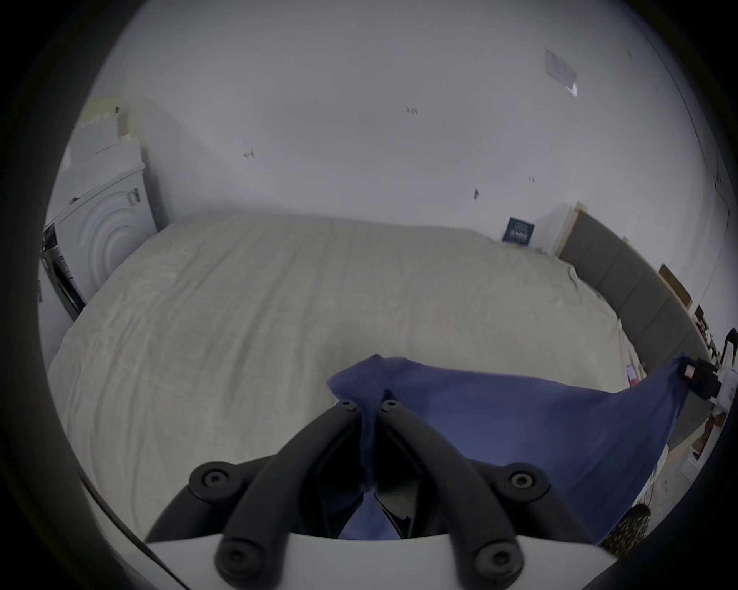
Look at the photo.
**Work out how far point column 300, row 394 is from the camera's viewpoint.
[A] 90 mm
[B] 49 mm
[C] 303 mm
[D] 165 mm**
[C]

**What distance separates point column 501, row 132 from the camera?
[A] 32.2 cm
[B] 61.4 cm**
[B]

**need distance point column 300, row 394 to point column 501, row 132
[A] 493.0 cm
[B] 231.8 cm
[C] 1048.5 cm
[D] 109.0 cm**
[D]

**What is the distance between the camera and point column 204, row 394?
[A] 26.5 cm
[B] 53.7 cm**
[A]

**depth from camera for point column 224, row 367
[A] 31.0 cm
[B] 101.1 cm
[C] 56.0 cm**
[A]

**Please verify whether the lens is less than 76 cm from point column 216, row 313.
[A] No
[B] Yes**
[B]

